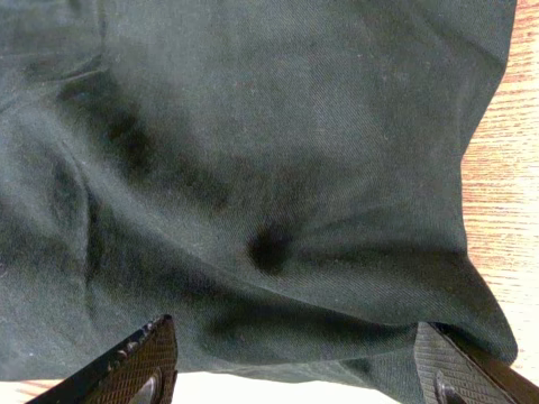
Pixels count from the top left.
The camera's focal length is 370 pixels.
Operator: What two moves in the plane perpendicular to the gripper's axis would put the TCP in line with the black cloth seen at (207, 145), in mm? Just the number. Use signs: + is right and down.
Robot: [-42, -28]
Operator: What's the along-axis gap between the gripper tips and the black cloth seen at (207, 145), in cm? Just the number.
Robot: 7.9
